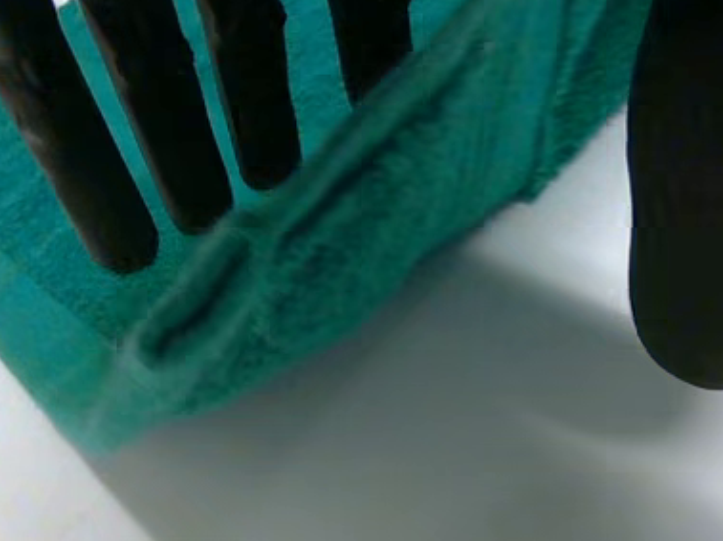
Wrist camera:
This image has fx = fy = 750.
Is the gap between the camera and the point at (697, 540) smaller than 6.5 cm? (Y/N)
N
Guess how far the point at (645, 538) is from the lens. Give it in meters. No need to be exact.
0.12 m
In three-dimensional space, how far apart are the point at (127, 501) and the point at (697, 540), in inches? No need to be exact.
4 in
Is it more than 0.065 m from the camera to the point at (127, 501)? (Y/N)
Y
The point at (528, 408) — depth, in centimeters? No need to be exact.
14 cm
